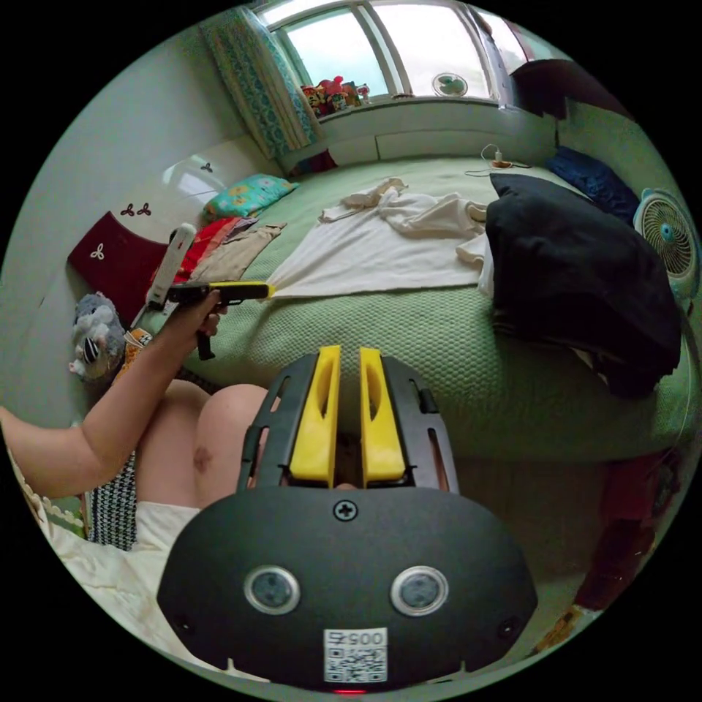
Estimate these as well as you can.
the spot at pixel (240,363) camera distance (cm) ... 37
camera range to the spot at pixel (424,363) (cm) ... 24
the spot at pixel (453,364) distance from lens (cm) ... 22
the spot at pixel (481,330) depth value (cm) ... 23
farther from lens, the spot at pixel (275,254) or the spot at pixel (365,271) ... spot at pixel (275,254)
